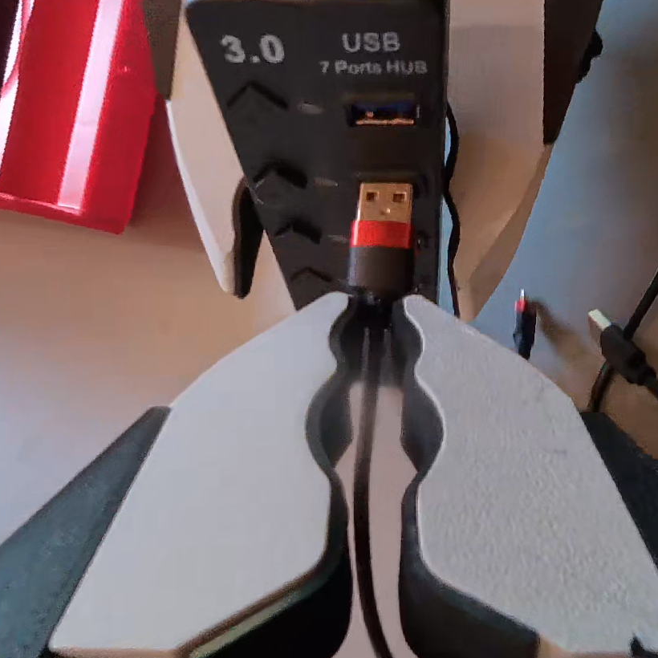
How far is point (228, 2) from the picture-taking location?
0.107m

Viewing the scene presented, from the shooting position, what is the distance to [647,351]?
0.787 ft

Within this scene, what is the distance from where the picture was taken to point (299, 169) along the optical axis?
0.140 metres

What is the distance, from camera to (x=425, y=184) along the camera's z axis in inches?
5.46

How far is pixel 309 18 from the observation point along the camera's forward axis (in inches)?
4.20

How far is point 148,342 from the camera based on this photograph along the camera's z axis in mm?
313

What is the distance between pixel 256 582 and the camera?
7.0 cm

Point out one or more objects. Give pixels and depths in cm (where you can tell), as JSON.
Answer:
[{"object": "empty blue port", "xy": [383, 111], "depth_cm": 12.2}, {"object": "black USB cable", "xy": [363, 513]}, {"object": "black USB hub", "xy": [333, 112], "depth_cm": 12.5}, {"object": "table", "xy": [8, 412], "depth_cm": 33.5}]

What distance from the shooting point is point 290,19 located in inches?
4.24

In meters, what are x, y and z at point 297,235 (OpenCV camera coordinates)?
(-0.007, -0.023, 0.161)

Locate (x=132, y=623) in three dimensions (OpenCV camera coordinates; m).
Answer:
(-0.020, 0.030, 0.067)
